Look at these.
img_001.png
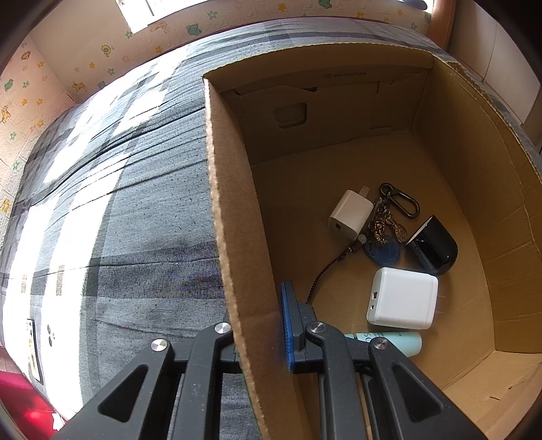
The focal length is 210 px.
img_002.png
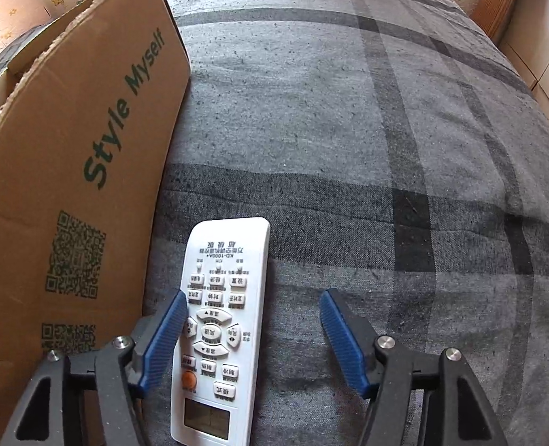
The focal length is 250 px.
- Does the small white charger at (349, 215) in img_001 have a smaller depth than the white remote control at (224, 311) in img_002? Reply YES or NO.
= NO
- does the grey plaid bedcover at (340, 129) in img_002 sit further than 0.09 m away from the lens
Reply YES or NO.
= YES
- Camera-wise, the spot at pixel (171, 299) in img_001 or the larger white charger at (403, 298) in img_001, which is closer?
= larger white charger at (403, 298) in img_001
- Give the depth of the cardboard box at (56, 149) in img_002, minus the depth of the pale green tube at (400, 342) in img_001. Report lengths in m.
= -0.047
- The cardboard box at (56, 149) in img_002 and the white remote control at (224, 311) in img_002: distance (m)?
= 0.098
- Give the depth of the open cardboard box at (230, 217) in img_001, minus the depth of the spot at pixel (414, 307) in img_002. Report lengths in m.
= -0.039
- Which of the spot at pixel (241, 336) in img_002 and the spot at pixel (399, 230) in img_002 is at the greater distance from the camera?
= spot at pixel (399, 230) in img_002
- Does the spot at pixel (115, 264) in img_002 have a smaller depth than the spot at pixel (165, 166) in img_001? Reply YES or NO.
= YES
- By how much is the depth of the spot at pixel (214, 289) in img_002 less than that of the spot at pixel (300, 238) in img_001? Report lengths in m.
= 0.065
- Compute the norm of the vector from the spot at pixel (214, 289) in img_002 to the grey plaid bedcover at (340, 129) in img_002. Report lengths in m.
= 0.136
